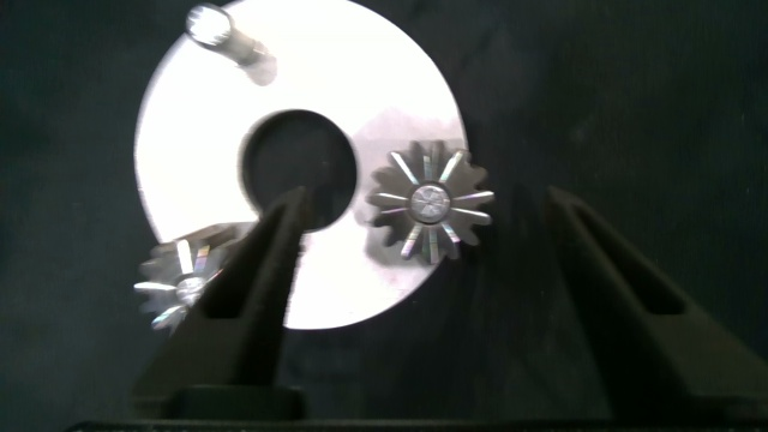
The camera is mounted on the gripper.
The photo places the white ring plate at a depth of 15.3 cm.
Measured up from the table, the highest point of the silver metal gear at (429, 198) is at 3.3 cm.
